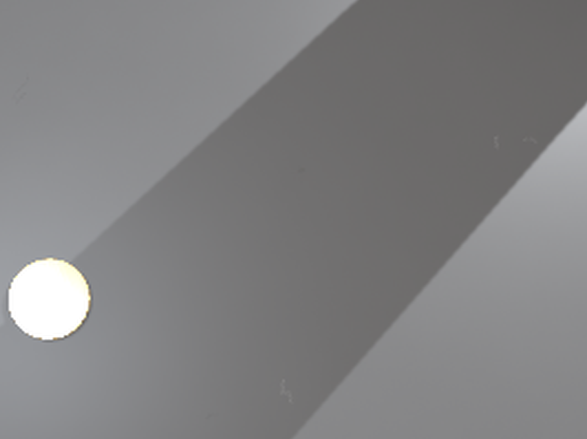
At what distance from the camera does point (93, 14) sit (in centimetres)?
22.4

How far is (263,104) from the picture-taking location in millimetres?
225

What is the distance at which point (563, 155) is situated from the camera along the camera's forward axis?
0.770ft

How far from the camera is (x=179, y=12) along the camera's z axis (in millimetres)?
229

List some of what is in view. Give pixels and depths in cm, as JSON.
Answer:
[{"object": "coin", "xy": [49, 298], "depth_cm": 19.5}]
